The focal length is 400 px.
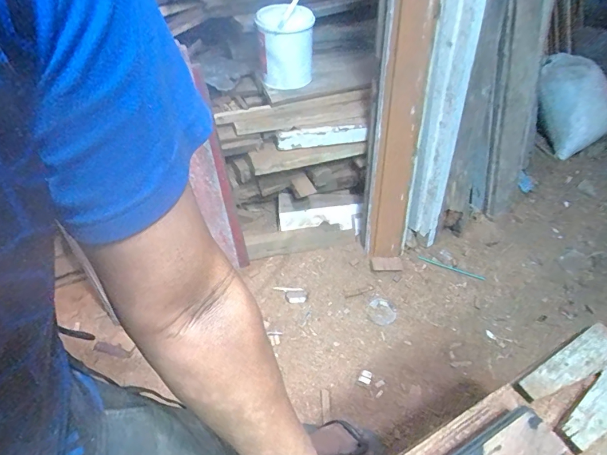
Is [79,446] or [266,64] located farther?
[266,64]

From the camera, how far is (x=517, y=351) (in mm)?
1305

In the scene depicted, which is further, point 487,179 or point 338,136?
point 487,179

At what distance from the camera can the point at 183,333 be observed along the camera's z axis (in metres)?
0.286

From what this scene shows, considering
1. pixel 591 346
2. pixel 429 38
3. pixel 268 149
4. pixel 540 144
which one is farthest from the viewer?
pixel 540 144

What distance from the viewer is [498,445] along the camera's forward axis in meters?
0.515

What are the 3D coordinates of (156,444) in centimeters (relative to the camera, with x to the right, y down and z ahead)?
(-17.4, 25.8, 45.7)

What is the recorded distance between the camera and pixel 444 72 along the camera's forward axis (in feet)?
3.992

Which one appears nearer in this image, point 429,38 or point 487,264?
point 429,38

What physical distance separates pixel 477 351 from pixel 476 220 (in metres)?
0.577

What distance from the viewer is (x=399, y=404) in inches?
46.65

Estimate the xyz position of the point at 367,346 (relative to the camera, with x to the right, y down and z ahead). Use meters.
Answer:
(0.211, 0.397, 1.289)

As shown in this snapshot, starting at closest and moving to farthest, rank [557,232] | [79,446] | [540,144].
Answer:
1. [79,446]
2. [557,232]
3. [540,144]

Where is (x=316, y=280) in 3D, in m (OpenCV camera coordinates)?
(0.047, 0.198, 1.462)

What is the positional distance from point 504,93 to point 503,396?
4.013 feet

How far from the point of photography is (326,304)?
1.392 metres

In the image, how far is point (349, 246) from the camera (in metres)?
1.574

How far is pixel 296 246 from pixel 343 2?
956 millimetres

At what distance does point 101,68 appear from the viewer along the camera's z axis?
0.193 meters

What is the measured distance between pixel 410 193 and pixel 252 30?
0.767m

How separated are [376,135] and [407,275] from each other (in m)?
0.521

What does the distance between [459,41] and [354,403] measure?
3.703 feet

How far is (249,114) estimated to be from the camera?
1329 mm
